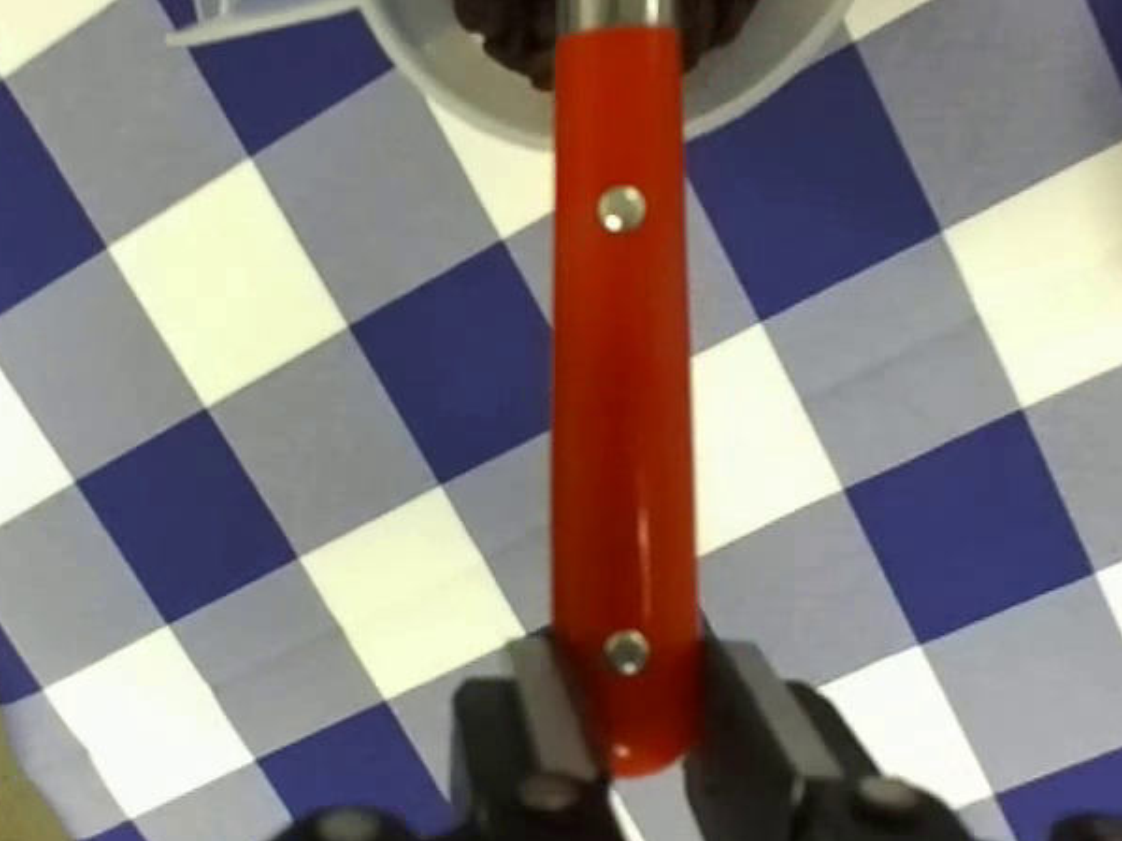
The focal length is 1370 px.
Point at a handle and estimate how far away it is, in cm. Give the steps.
Location: (621, 339)
Edge pixels: (606, 29), (631, 774)
Size in the image = √((631 − 606)² + (774 − 29)²) = 745 px
Actual size ≈ 8.9 cm
Distance = focal length × actual size / size in the image = 1370 × 8.9 / 745 = 16.4 cm
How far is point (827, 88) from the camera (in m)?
0.28
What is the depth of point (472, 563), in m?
0.34
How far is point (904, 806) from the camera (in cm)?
12.8
